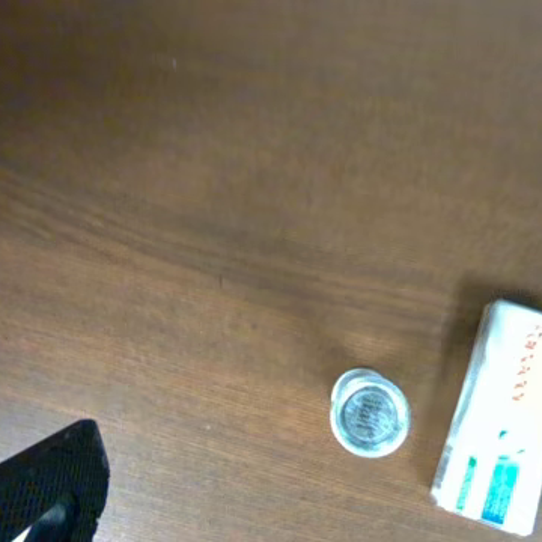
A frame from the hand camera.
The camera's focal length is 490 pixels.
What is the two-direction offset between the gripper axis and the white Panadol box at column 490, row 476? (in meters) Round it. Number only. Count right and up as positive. [0.08, -0.15]
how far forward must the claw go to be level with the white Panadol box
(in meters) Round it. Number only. 0.12
